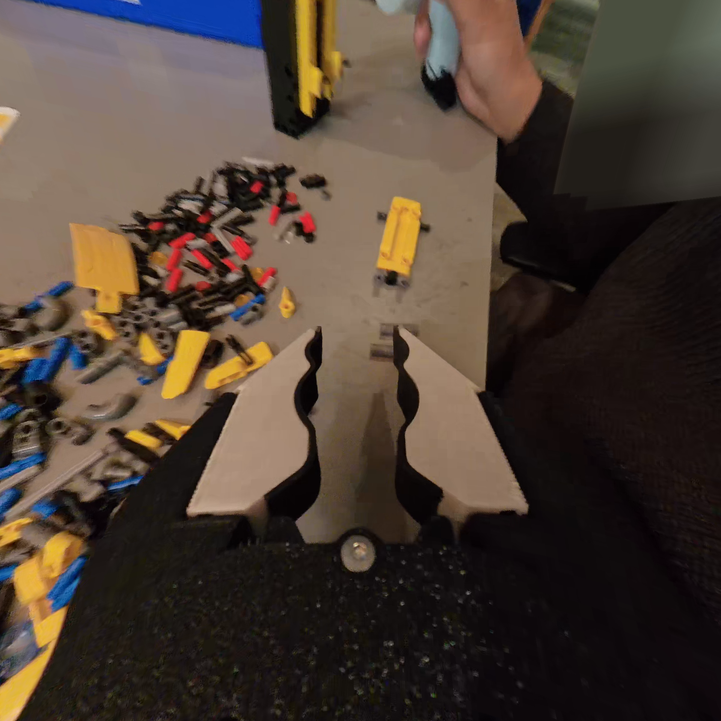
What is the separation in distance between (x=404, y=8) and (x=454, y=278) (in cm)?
24.8

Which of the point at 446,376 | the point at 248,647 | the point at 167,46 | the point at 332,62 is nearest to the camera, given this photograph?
the point at 248,647

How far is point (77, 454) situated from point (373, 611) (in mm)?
170

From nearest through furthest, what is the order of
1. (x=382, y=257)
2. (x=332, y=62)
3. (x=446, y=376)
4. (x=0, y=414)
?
(x=446, y=376) < (x=0, y=414) < (x=382, y=257) < (x=332, y=62)

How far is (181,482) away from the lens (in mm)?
67

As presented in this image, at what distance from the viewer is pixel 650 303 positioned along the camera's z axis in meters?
0.203

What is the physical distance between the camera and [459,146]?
0.290 meters

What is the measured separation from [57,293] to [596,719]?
256mm

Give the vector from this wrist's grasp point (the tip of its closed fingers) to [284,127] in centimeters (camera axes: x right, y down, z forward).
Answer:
(-6.5, -18.4, 10.4)

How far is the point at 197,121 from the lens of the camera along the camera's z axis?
25.3 centimetres

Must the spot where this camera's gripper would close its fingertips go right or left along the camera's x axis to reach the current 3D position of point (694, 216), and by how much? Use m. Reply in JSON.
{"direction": "right", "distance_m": 0.222}

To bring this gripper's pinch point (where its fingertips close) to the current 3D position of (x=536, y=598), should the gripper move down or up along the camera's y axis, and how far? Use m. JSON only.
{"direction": "down", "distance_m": 0.051}

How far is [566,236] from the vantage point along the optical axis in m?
0.323

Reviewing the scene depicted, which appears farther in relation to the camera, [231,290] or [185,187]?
[185,187]

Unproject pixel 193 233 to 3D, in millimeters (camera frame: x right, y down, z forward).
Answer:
(-111, -85, 202)

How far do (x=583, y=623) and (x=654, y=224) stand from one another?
30.0cm

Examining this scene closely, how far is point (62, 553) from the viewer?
0.120m

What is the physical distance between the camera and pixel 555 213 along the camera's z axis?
0.313 meters

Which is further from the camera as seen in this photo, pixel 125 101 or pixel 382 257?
pixel 125 101

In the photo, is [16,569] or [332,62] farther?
[332,62]

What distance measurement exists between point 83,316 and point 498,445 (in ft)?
0.697

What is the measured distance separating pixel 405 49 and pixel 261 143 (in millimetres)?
245

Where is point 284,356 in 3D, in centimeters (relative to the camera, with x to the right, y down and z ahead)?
(-2.8, -0.1, 11.1)

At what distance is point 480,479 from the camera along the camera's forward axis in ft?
0.225

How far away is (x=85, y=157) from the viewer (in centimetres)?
22.1

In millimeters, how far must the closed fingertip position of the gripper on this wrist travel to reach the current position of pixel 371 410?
49

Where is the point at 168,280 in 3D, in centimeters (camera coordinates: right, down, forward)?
(-12.0, -5.0, 18.8)
